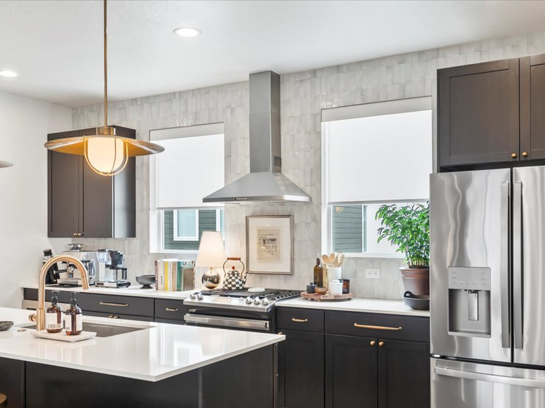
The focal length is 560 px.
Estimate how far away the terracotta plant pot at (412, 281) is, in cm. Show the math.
Edge pixels: (402, 280), (429, 280)
True size: about 18.4 cm
Size in the image = 429 - 402 = 27 px
Depth = focal length * true size / size in the image = 560 * 18.4 / 27 = 381.6 cm
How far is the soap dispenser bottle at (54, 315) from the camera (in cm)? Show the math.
Edge pixels: (53, 292), (54, 333)
True size: about 20.1 cm
Size in the image = sqrt((54 - 53)^2 + (333 - 292)^2) = 41 px
Depth = focal length * true size / size in the image = 560 * 20.1 / 41 = 274.5 cm
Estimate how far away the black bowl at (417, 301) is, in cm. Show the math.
Edge pixels: (402, 298), (429, 304)
True size: about 18.6 cm
Size in the image = sqrt((429 - 402)^2 + (304 - 298)^2) = 28 px
Depth = focal length * true size / size in the image = 560 * 18.6 / 28 = 372.0 cm
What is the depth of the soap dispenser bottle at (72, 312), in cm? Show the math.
Edge pixels: (73, 293), (73, 335)
True size: about 19.8 cm
Size in the image = 335 - 293 = 42 px
Depth = focal length * true size / size in the image = 560 * 19.8 / 42 = 264.0 cm
